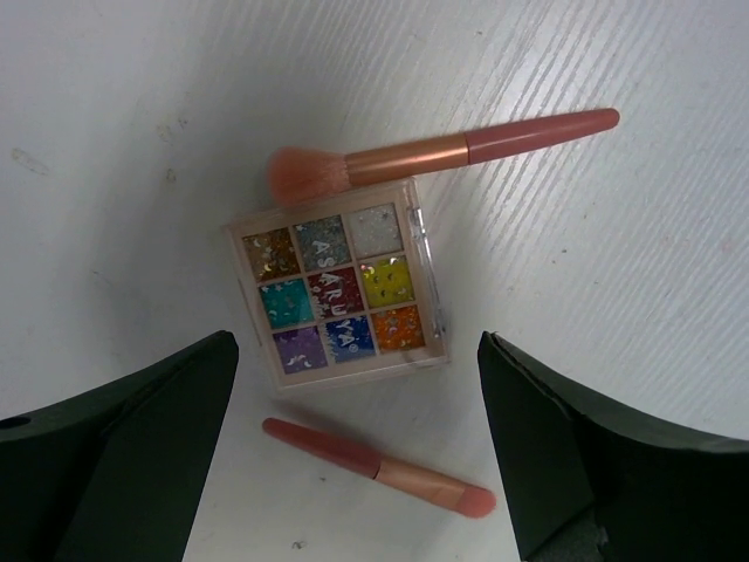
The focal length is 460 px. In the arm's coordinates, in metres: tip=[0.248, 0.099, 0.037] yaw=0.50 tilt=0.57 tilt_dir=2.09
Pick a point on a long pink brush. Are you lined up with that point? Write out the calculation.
Long pink brush: at (445, 151)
Where the gripper would land: (358, 313)
Error right in the picture ≈ 0.029 m
Error up in the picture ≈ 0.058 m
Picture right, in the arm's axes = (cos(yaw), sin(yaw)) = (cos(0.50), sin(0.50)) = (0.878, 0.479)
Picture up, in the arm's axes = (-sin(yaw), cos(yaw)) = (-0.479, 0.878)
Move = error right × picture right + error up × picture up = 0.029 × (0.878, 0.479) + 0.058 × (-0.479, 0.878) = (-0.002, 0.065) m
Goal = tip + move = (0.248, 0.099) + (-0.002, 0.065) = (0.246, 0.164) m
Length of the move = √((-0.002)² + 0.065²) = 0.065 m
Lined up (within 0.02 m)? 0.065 ≥ 0.02, so no
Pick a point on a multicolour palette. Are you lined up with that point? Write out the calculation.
Multicolour palette: at (337, 299)
Where the gripper would land: (358, 313)
Error right in the picture ≈ -0.007 m
Error up in the picture ≈ 0.005 m
Picture right, in the arm's axes = (cos(yaw), sin(yaw)) = (cos(0.50), sin(0.50)) = (0.878, 0.479)
Picture up, in the arm's axes = (-sin(yaw), cos(yaw)) = (-0.479, 0.878)
Move = error right × picture right + error up × picture up = -0.007 × (0.878, 0.479) + 0.005 × (-0.479, 0.878) = (-0.009, 0.001) m
Goal = tip + move = (0.248, 0.099) + (-0.009, 0.001) = (0.239, 0.100) m
Length of the move = √((-0.009)² + 0.001²) = 0.009 m
Lined up (within 0.02 m)? 0.009 < 0.02, so yes
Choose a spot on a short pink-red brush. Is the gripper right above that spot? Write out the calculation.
Short pink-red brush: at (375, 467)
Where the gripper would land: (358, 313)
Error right in the picture ≈ 0.007 m
Error up in the picture ≈ -0.069 m
Picture right, in the arm's axes = (cos(yaw), sin(yaw)) = (cos(0.50), sin(0.50)) = (0.878, 0.479)
Picture up, in the arm's axes = (-sin(yaw), cos(yaw)) = (-0.479, 0.878)
Move = error right × picture right + error up × picture up = 0.007 × (0.878, 0.479) + (-0.069) × (-0.479, 0.878) = (0.039, -0.057) m
Goal = tip + move = (0.248, 0.099) + (0.039, -0.057) = (0.287, 0.042) m
Length of the move = √(0.039² + (-0.057)²) = 0.069 m
Lined up (within 0.02 m)? 0.069 ≥ 0.02, so no
